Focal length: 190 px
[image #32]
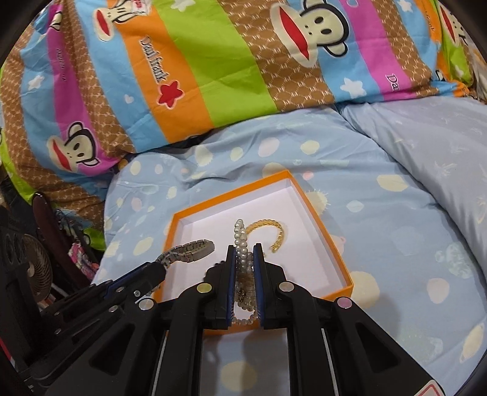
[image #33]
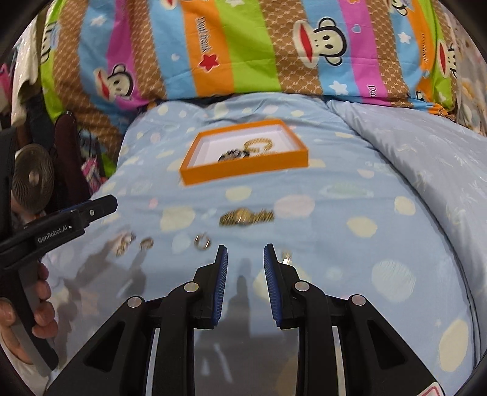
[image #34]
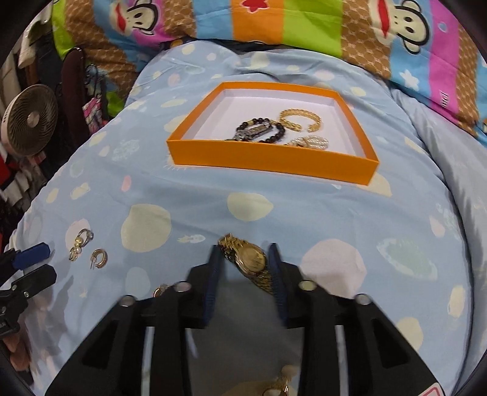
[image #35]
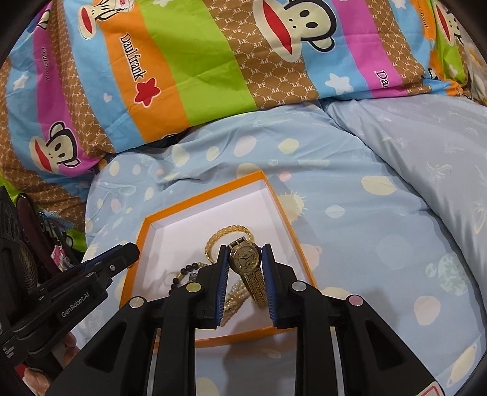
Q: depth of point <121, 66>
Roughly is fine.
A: 29 cm
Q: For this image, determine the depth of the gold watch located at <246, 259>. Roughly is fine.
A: 12 cm
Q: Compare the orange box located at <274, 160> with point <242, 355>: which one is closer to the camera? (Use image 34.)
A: point <242, 355>
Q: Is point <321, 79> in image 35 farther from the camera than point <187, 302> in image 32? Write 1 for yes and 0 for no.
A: 1
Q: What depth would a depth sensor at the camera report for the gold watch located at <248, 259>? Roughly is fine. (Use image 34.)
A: 12 cm
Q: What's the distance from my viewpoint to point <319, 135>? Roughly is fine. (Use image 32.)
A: 32 cm
